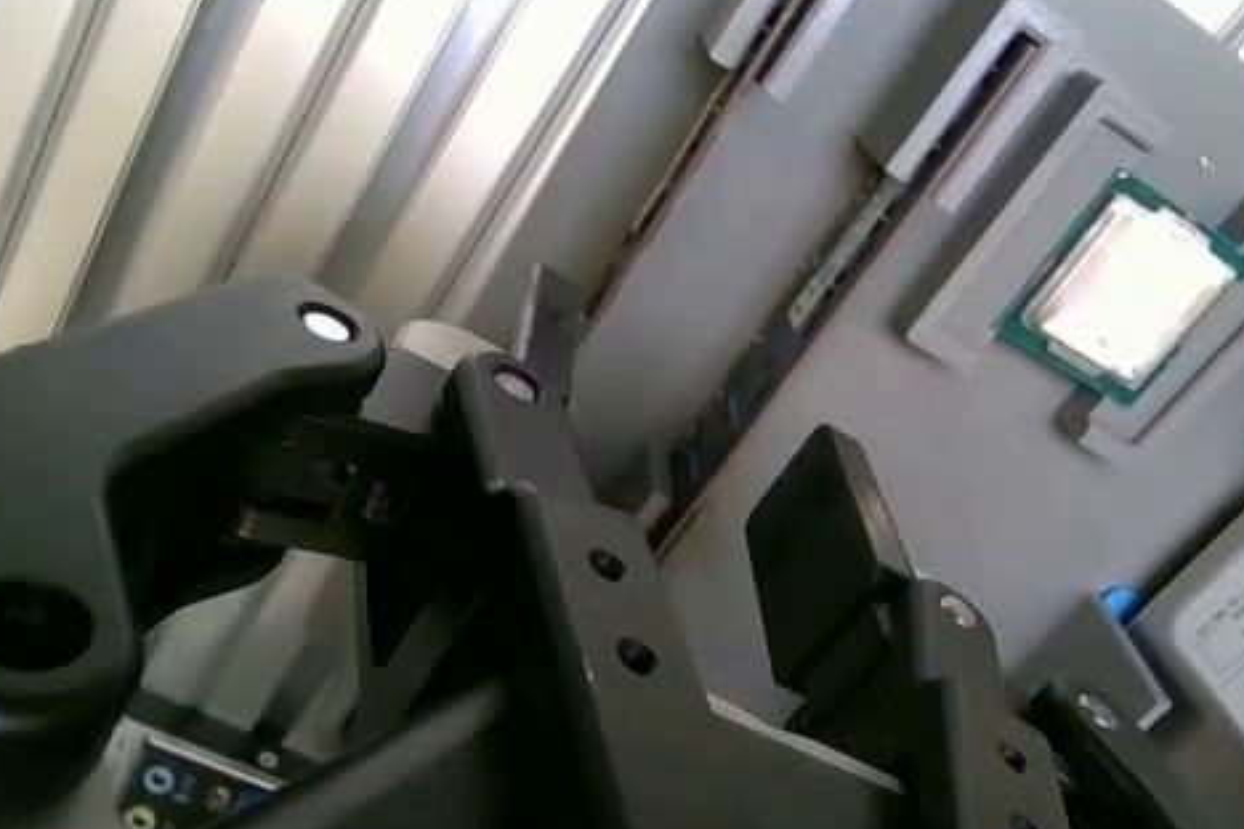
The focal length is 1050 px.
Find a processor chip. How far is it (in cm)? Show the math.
Position in the image: (1136, 275)
Opposite edges: (1067, 371), (1187, 215)
Size in the image = √((1187 - 1067)² + (371 - 215)²) = 197 px
True size ≈ 3.6 cm
Distance from the camera = focal length · true size / size in the image = 1050 · 3.6 / 197 = 19.2 cm
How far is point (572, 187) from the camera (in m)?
0.202
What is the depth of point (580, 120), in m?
0.197
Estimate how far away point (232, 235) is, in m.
0.208
